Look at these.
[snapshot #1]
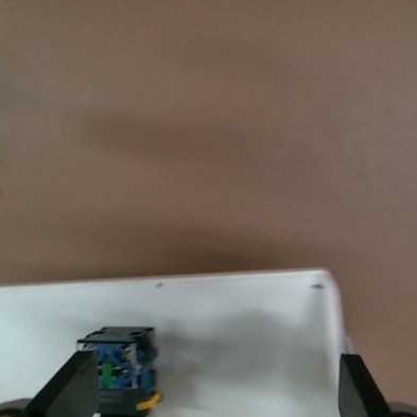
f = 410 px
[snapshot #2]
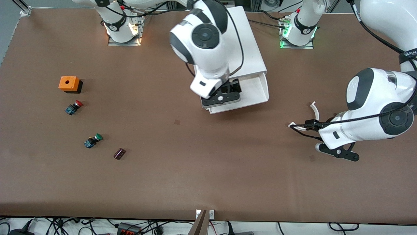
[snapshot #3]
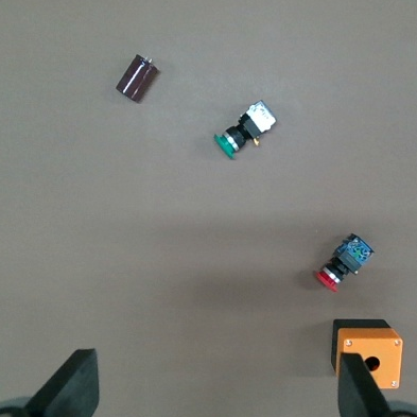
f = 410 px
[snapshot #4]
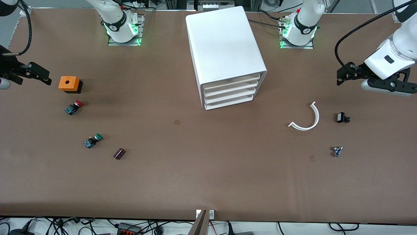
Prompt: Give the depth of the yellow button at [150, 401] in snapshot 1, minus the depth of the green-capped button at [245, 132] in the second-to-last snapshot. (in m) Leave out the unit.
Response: -0.285

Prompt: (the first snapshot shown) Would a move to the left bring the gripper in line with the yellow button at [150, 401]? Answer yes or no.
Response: Yes.

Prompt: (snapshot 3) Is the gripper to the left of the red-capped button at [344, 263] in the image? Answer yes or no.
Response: Yes.

